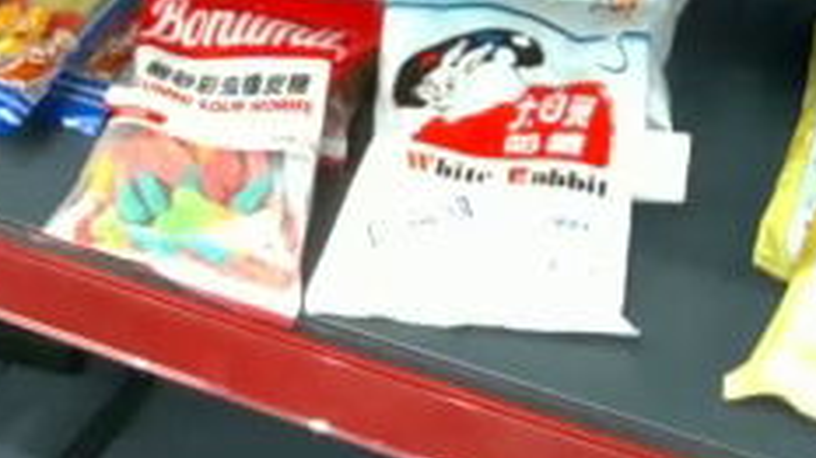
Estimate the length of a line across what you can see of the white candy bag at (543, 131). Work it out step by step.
Real size ≈ 11.8 cm
Opposite edges: (377, 114), (638, 142)
Apparent size = √((638 − 377)² + (142 − 114)²) = 262 px
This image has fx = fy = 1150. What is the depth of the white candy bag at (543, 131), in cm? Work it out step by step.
Depth = focal length × real size / apparent size = 1150 × 11.8 / 262 = 51.8 cm
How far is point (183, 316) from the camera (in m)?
0.510
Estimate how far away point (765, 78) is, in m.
0.608
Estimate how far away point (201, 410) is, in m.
0.925
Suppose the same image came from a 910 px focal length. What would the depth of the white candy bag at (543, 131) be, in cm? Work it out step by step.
Depth = focal length × real size / apparent size = 910 × 11.8 / 262 = 41.0 cm
